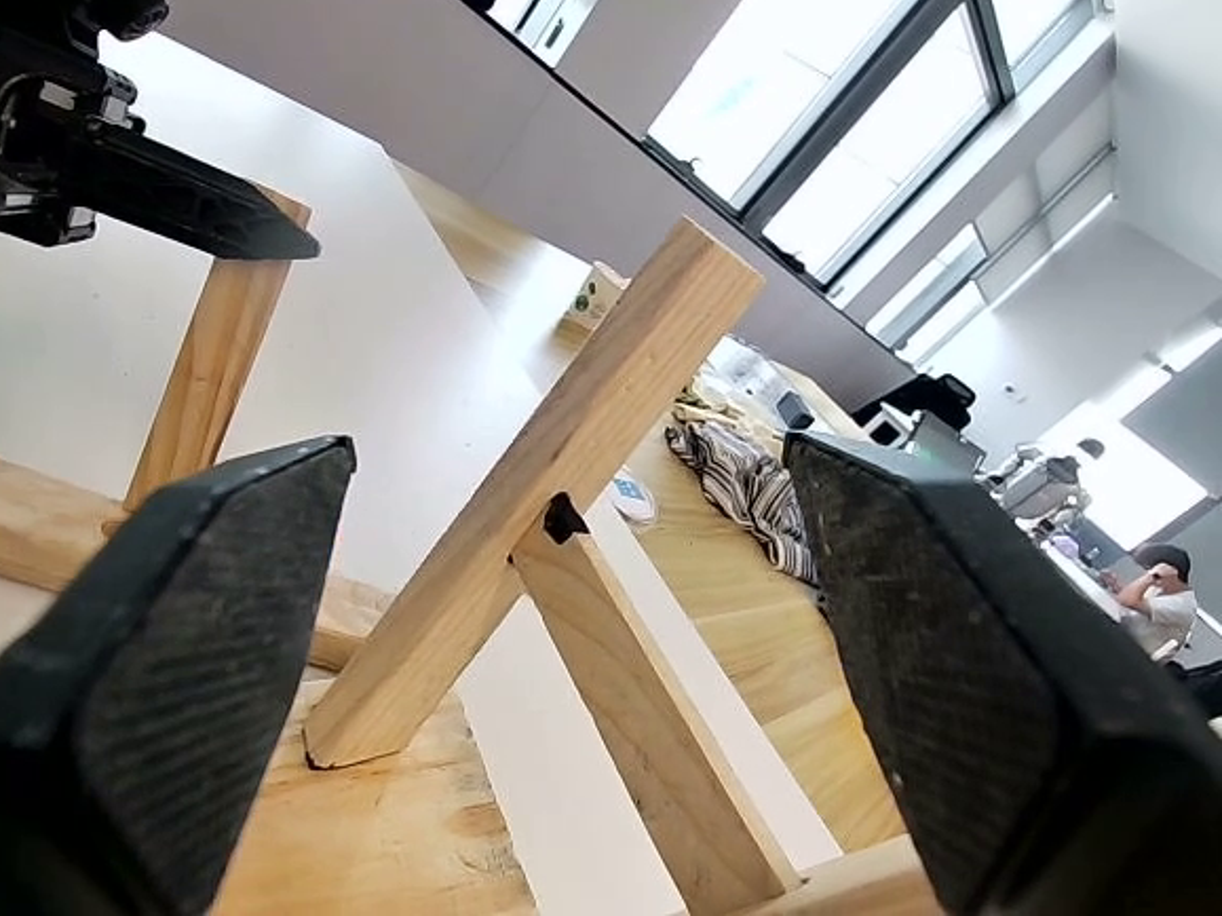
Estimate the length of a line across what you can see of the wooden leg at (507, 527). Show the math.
Actual span ≈ 21.4 cm
Opposite edges: (322, 765), (724, 249)
Apparent span = √((724 - 322)² + (765 - 249)²) = 654 px
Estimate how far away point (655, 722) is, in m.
0.169
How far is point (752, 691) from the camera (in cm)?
51.0
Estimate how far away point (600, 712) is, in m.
0.180
